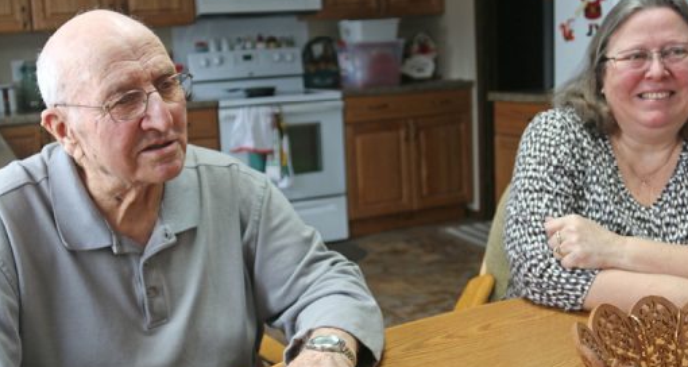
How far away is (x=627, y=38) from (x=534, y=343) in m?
0.69

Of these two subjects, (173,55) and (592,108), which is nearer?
(592,108)

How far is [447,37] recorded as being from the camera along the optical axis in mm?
5123

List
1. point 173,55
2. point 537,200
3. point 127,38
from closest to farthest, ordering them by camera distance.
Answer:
point 127,38 < point 537,200 < point 173,55

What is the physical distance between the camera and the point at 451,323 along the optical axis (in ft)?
4.28

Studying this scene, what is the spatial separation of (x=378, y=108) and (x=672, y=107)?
306 cm

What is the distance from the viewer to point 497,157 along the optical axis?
4.37 meters

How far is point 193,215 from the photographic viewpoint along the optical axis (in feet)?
4.34

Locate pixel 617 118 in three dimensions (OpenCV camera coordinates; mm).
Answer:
(548, -131, 1650)

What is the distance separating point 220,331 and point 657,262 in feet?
2.42

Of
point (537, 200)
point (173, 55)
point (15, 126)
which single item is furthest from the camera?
point (173, 55)

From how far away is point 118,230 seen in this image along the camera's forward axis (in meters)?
1.28

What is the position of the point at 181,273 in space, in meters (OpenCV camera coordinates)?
(-0.26, 0.14, 1.30)

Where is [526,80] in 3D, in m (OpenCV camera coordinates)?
(1.09, -0.62, 4.90)

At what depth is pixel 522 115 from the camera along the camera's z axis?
415cm

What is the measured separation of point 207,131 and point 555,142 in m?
2.84

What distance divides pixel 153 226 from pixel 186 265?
3.2 inches

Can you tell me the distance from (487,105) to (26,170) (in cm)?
388

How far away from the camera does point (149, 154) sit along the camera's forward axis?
1.22 m

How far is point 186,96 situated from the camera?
1351 millimetres

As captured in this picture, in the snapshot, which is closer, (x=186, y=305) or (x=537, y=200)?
(x=186, y=305)

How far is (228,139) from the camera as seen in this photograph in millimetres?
4247
